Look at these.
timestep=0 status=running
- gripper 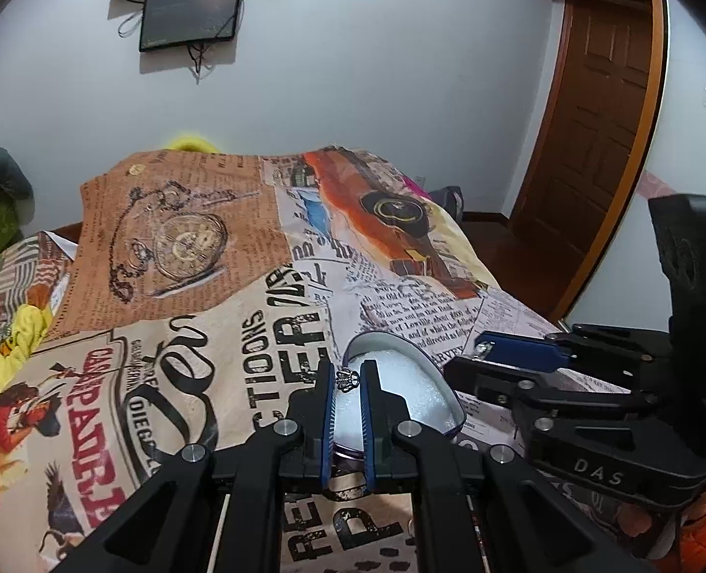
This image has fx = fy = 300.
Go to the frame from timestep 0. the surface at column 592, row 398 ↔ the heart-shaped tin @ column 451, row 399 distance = 11.3 centimetres
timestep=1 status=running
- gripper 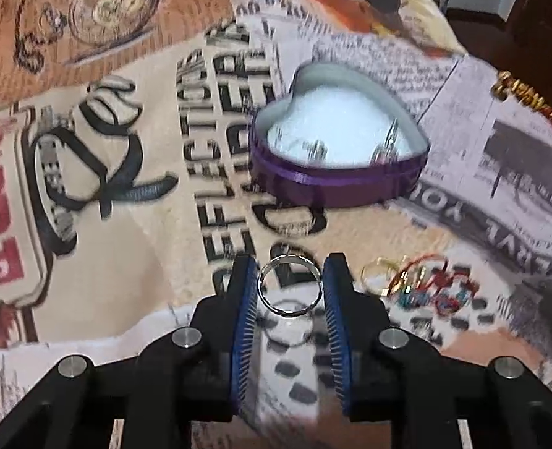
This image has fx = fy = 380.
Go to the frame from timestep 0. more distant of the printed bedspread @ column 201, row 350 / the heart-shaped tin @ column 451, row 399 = The printed bedspread
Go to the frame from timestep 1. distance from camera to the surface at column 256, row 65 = 25.9 centimetres
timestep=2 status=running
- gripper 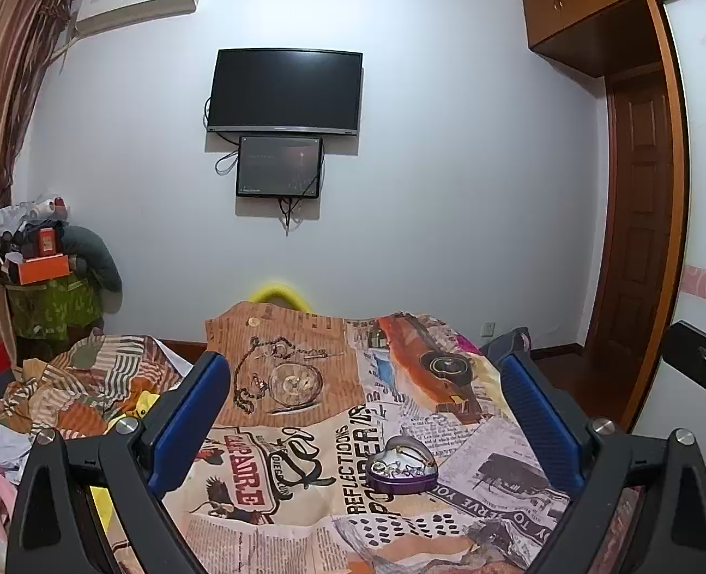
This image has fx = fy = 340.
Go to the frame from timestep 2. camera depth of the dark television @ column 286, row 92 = 134.7 centimetres
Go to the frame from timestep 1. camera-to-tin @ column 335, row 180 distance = 19.3 centimetres
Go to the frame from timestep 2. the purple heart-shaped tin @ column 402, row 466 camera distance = 42.5 centimetres
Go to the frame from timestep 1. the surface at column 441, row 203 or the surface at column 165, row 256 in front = The surface at column 165, row 256
